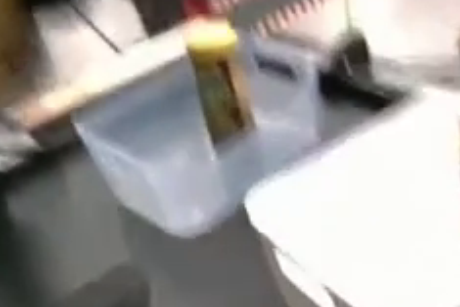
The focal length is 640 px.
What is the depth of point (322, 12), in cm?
338.6
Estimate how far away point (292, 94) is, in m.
0.615
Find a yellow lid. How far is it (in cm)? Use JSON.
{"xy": [208, 32], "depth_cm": 60.1}
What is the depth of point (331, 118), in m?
0.662
